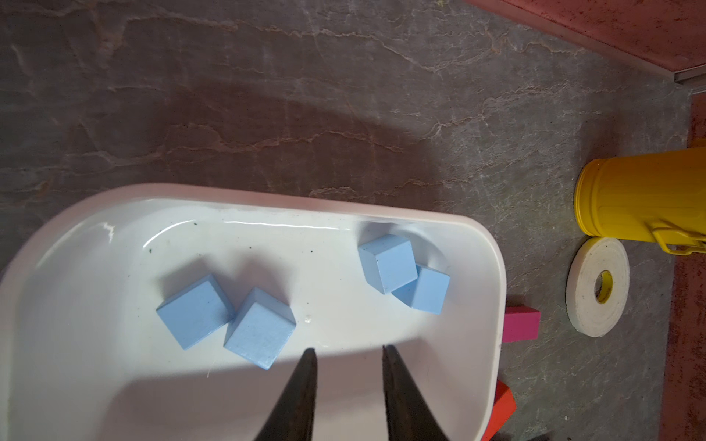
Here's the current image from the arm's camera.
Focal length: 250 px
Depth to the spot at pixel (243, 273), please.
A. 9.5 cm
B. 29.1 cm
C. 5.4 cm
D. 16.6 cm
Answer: D. 16.6 cm
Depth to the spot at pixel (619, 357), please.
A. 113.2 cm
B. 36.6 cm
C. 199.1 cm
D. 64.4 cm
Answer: B. 36.6 cm
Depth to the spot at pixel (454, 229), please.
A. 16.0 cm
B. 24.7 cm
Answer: A. 16.0 cm
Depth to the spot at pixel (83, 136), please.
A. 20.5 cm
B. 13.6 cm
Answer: B. 13.6 cm
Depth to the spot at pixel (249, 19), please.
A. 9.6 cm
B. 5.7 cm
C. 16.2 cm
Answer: C. 16.2 cm
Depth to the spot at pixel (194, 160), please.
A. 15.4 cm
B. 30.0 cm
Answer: A. 15.4 cm
